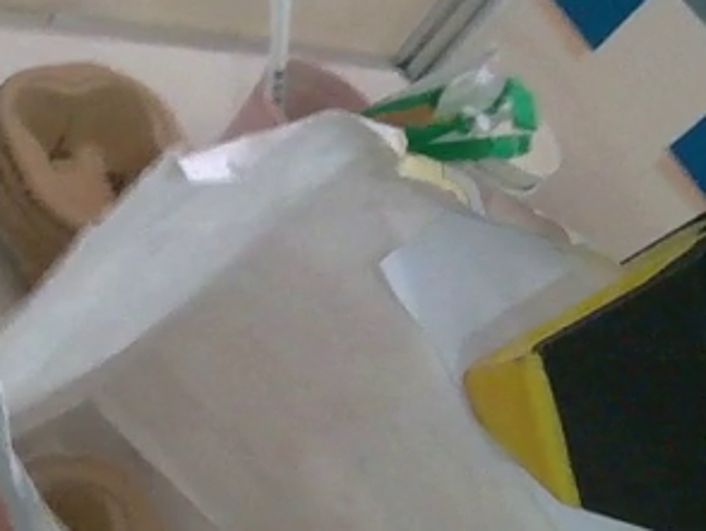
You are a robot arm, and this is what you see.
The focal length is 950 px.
Operator: Tell me how far into the scene point (x=687, y=30) sits, measured from the camera.
A: 82.1 cm
B: 119.3 cm
C: 56.5 cm
D: 173.4 cm
Robot: A
Operator: Tell me how far into the scene point (x=625, y=18) sits, measured from the camera.
A: 187.5 cm
B: 126.6 cm
C: 85.5 cm
D: 57.8 cm
Robot: C
Operator: Tell me how far into the scene point (x=627, y=397) sits, measured from the camera.
A: 4.6 cm
B: 18.4 cm
C: 2.3 cm
D: 9.2 cm
Robot: B
Operator: Tell me how far into the scene point (x=39, y=118) sits, measured from the camera.
A: 48.1 cm
B: 100.2 cm
Robot: A
Operator: Tell me how far into the scene point (x=527, y=3) sits, measured from the camera.
A: 155.4 cm
B: 91.3 cm
C: 264.3 cm
Robot: B
Operator: Tell me how far into the scene point (x=675, y=289) sits, measured from the camera.
A: 17.4 cm
B: 3.6 cm
C: 7.9 cm
Robot: A
Operator: What depth does the camera see point (x=687, y=500) at?
A: 10.9 cm
B: 18.5 cm
C: 6.4 cm
Robot: B
Operator: What's the length of the vector from point (x=687, y=500) to point (x=675, y=289)?
A: 4.2 cm
B: 9.0 cm
Robot: A
